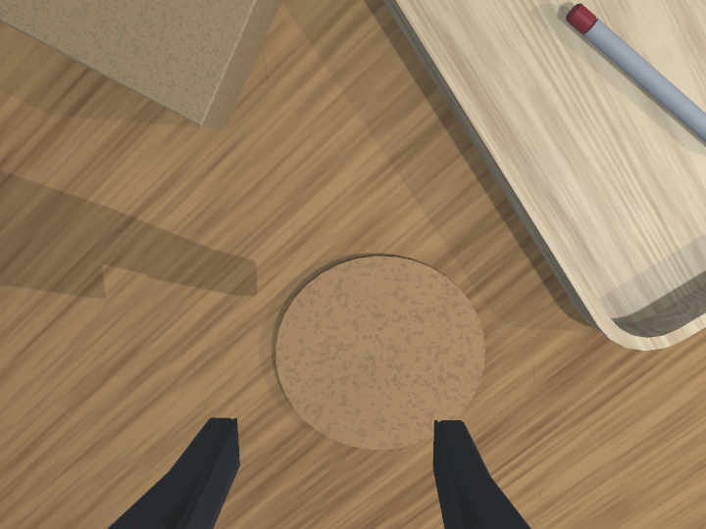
> In image space from the wrist cam, does the gripper go up or down toward the tray at pixel (x=585, y=147)?
up
> Ignoring left-right and up-down, how far ahead of the fingers along the approach axis is the coaster at pixel (x=379, y=352) in centimeters?
10.2 cm
> Which way should I jog the tool to line it up with the tray at pixel (x=585, y=147), left or right?
right
> So is the pen at pixel (x=637, y=69) left of the fingers, or right of them?
right
